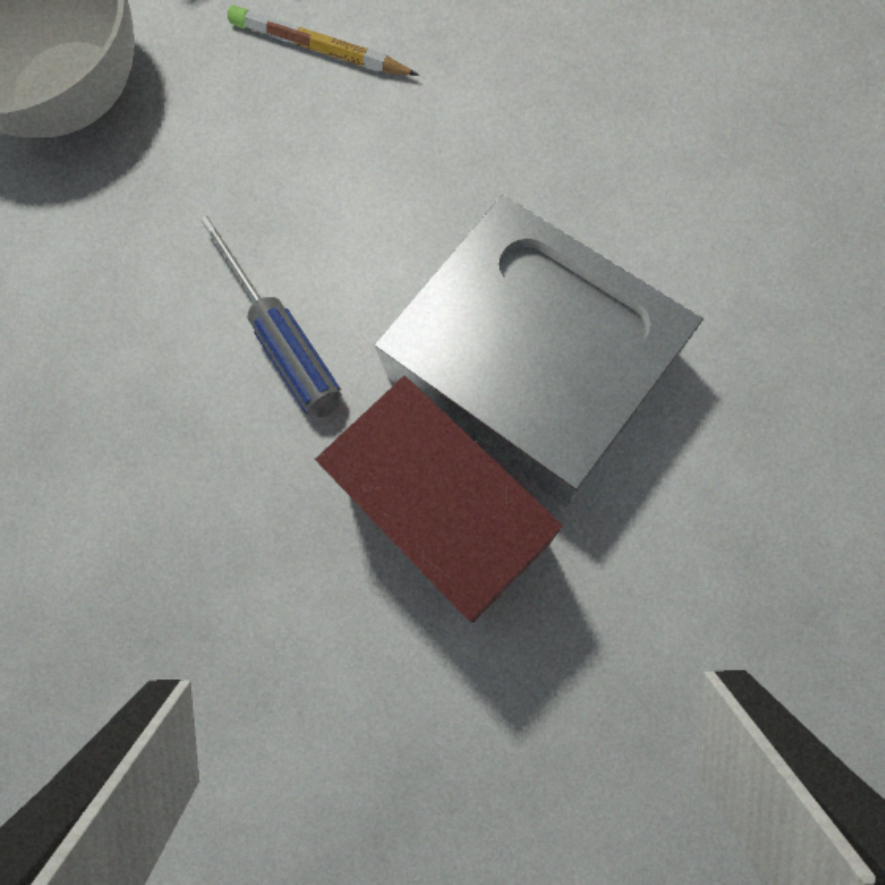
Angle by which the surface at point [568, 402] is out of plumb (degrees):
90
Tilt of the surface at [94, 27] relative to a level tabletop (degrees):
44
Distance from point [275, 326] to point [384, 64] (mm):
163
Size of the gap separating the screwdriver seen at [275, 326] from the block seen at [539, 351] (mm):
22
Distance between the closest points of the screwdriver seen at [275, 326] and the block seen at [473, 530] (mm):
30
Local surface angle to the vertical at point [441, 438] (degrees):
90
